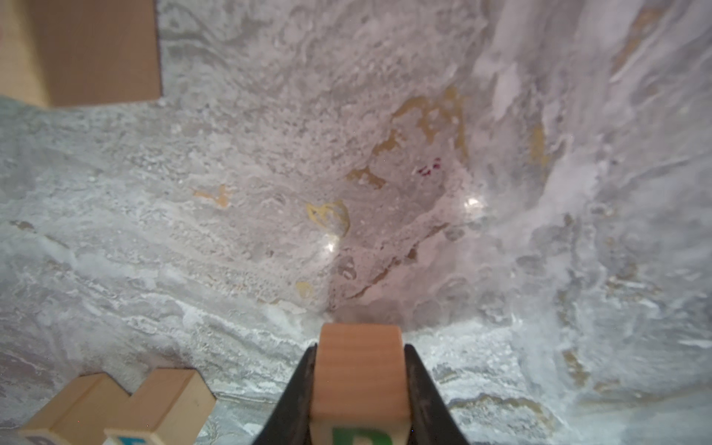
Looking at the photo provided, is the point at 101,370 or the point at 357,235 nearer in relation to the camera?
the point at 357,235

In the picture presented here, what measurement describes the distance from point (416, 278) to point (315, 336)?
5.6 cm

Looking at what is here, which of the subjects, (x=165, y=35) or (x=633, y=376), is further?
(x=633, y=376)

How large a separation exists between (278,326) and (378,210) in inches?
2.87

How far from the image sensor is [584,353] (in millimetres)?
99

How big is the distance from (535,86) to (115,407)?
10.17 inches

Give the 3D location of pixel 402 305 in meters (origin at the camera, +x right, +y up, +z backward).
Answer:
(0.018, -0.033, -0.100)

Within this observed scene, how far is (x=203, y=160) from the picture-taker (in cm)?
8.5

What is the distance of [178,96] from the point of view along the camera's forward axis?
0.251 feet

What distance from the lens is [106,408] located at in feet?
0.499

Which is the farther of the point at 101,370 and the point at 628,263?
the point at 101,370

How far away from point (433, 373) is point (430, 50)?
0.120 m

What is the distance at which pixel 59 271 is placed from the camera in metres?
0.119

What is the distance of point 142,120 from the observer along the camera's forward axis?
8.1 centimetres

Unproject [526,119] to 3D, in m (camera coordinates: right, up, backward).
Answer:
(0.046, 0.025, -0.067)

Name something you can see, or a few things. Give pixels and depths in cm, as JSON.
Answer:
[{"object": "pale green-D cube", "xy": [360, 369], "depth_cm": 7.9}]

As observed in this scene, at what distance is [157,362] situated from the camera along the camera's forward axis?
0.143 m

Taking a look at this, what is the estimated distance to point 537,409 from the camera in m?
0.116
